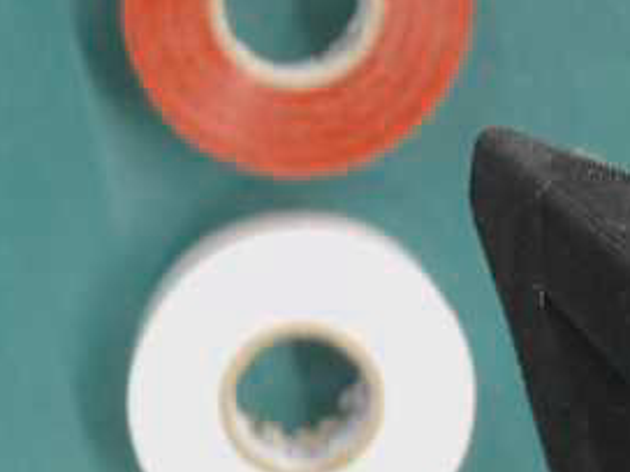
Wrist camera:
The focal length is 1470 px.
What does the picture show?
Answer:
A blurry close-up shows an orange-red roll of tape and a white roll of tape on a teal surface, with a dark gripper finger at the right edge.
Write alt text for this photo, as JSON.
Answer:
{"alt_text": "Two rolls of tape, one orange-red and one white, on a teal surface beside a dark gripper finger"}
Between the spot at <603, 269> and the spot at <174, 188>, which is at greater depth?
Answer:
The spot at <174, 188>.
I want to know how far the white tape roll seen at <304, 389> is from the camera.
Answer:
13.8 inches.
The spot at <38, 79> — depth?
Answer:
12.8 inches.
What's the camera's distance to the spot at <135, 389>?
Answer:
12.9 inches.
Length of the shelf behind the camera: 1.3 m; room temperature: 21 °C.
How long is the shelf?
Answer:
The shelf is 1.3 m long.
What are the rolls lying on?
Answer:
The rolls are lying on a teal surface.
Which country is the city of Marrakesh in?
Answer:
Marrakesh is in Morocco.
